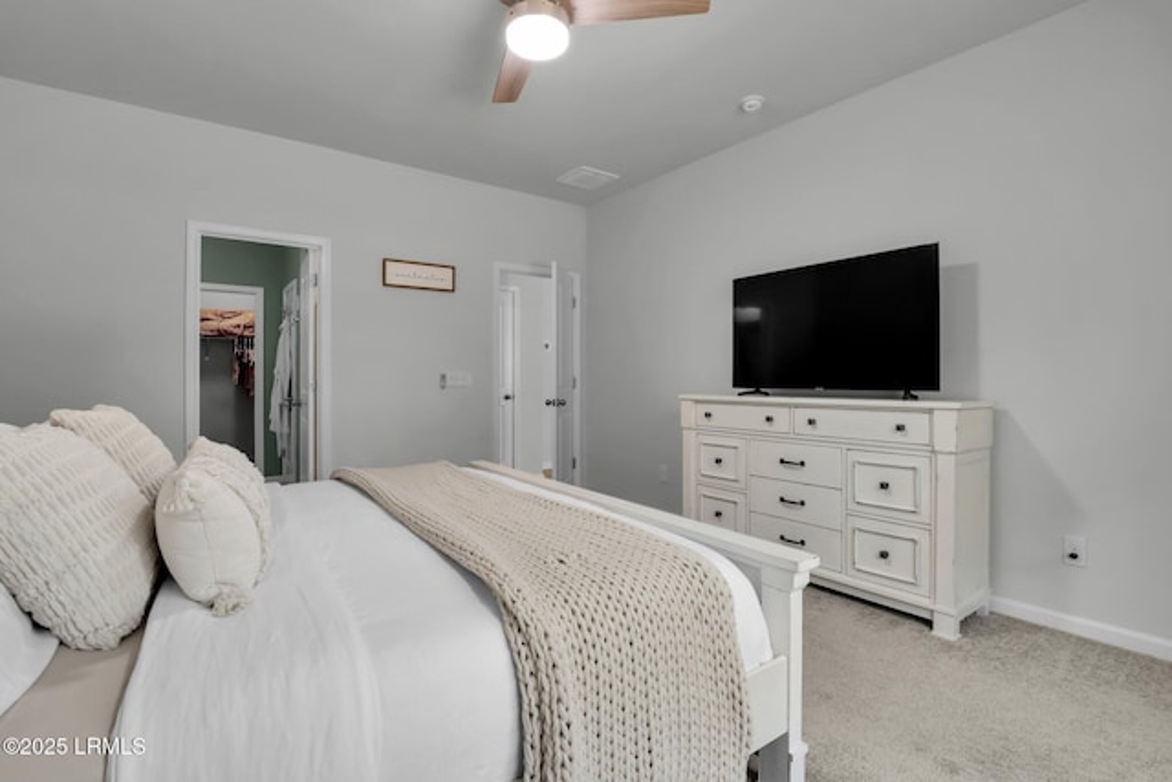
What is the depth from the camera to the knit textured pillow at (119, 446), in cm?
141.7
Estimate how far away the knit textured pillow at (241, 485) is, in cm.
136.0
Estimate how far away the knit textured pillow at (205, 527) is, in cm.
103.9
